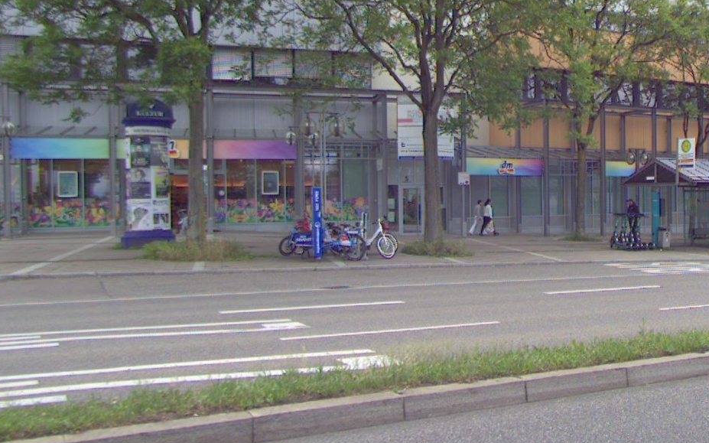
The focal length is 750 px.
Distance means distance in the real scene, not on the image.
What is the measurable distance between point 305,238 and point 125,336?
1147 cm

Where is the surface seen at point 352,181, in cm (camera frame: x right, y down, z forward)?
(0, -166, 3331)

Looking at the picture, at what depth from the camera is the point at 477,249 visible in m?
22.8

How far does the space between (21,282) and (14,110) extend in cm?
1786

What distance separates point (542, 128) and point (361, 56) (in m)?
9.64

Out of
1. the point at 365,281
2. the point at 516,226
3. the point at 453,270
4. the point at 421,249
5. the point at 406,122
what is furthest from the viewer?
the point at 516,226

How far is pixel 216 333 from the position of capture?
30.1 ft

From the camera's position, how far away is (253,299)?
40.9ft

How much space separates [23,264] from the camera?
17219 mm

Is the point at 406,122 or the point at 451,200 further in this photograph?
the point at 451,200

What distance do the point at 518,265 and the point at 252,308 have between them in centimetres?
965

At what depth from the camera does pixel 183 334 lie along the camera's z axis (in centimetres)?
904

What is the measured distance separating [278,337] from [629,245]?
19111 millimetres

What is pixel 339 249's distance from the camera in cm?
2103

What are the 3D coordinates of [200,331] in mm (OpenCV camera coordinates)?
(-1758, 1233, 9285)

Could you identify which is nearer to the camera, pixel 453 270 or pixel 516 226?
pixel 453 270

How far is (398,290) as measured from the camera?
1384 centimetres

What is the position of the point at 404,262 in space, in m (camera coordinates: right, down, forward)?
(1.32, 1.00, 19.35)

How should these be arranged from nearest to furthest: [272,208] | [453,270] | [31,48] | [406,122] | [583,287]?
[583,287]
[453,270]
[31,48]
[406,122]
[272,208]

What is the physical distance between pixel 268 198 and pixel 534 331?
2489 centimetres

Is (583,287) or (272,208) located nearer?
(583,287)

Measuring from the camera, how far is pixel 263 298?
506 inches

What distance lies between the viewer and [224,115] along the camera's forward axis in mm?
32287
